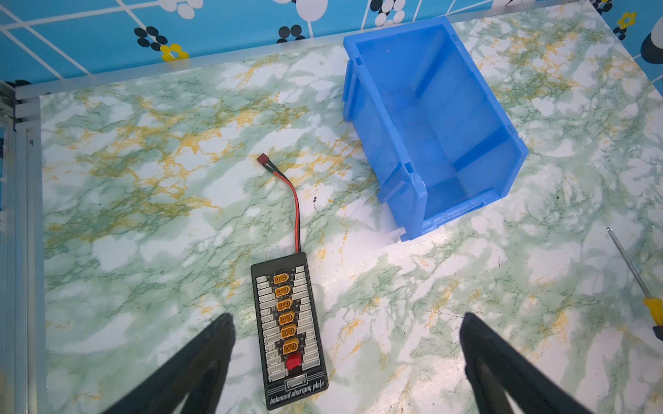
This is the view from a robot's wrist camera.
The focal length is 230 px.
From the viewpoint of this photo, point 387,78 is 14.5 inches away.
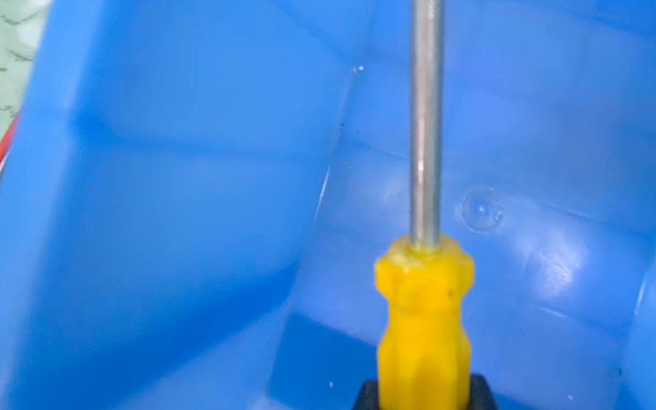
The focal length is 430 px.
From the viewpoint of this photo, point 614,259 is 5.9 inches away.
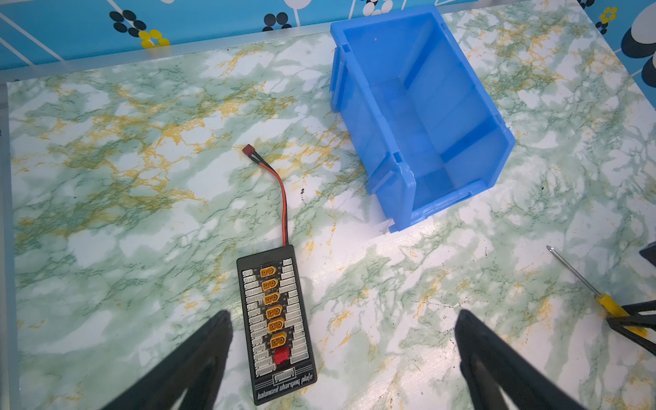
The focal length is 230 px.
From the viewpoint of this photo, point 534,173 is 15.9 inches away.
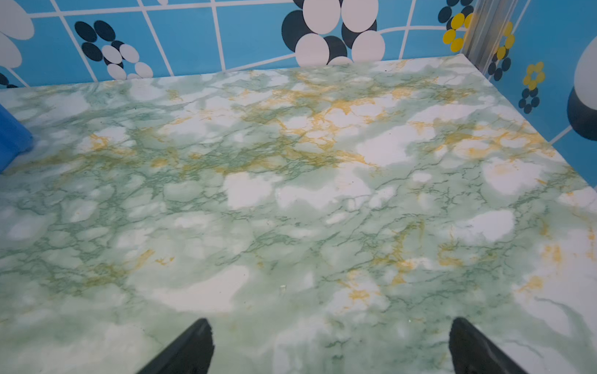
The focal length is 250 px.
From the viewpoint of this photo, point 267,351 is 5.9 inches away.
